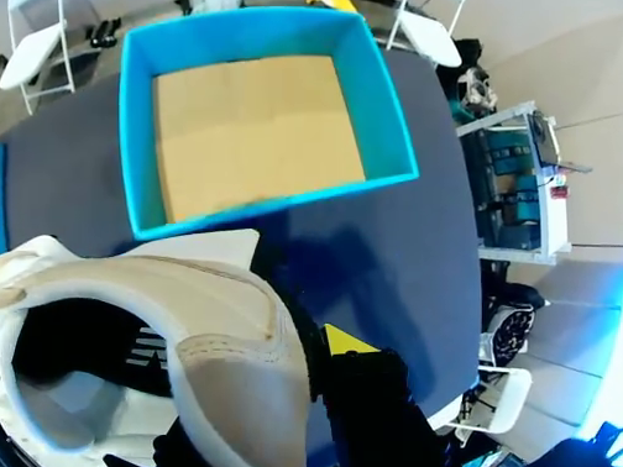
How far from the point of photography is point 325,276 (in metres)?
0.450

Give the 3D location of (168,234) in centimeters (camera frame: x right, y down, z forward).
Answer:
(-15.4, 0.1, 25.2)

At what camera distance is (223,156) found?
390 millimetres

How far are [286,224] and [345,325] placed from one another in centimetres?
21.8

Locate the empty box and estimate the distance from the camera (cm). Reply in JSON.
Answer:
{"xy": [260, 111], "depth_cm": 40.8}

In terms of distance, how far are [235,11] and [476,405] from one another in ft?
7.004

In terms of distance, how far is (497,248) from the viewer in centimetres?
121.5

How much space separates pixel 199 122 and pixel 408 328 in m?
0.571

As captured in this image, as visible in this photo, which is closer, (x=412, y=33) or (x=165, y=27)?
(x=165, y=27)

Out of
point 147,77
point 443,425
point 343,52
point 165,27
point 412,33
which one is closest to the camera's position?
point 165,27

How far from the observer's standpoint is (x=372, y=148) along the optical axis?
16.71 inches

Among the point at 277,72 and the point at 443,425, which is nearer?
the point at 277,72

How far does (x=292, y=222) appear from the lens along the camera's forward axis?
43.1cm

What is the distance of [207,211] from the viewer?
385 mm

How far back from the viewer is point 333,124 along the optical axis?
0.449 meters

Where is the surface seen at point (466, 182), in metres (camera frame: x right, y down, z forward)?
(0.395, -0.129, 0.568)

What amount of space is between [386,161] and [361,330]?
1.032ft

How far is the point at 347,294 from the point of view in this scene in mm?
464

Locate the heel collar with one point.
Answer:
[211,353]
